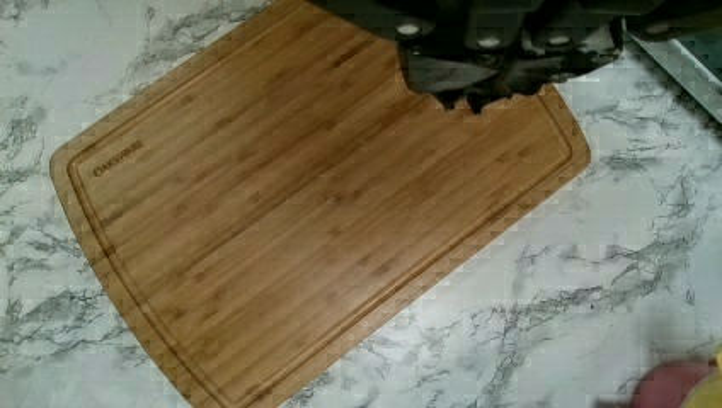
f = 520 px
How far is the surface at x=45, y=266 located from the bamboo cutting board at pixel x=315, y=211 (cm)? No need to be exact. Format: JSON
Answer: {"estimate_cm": 24}
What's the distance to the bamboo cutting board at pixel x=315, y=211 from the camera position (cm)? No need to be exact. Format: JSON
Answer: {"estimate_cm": 46}
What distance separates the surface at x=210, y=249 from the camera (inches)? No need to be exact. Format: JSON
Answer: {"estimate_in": 18}
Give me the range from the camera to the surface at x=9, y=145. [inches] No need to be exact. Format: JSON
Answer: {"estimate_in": 19}
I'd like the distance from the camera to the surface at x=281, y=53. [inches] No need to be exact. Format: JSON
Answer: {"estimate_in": 19}
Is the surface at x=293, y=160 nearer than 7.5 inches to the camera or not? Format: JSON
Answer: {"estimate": false}
